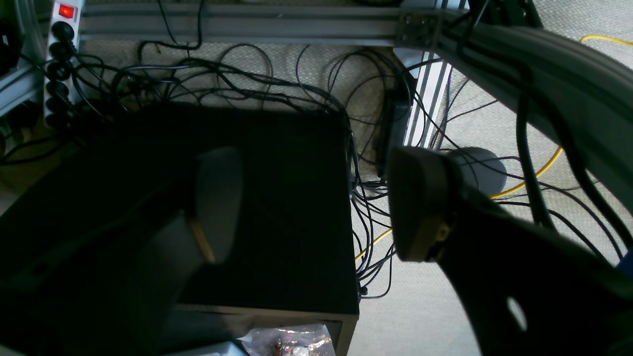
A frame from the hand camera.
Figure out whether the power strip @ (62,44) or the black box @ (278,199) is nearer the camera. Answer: The black box is closer.
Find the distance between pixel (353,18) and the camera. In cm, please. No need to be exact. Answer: I'd say 49 cm.
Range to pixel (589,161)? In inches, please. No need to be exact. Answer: 7 in, roughly.
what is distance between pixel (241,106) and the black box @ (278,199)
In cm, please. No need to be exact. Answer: Roughly 36 cm in a straight line.
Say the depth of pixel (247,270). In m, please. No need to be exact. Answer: Approximately 0.29 m.
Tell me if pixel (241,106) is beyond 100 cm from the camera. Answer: no
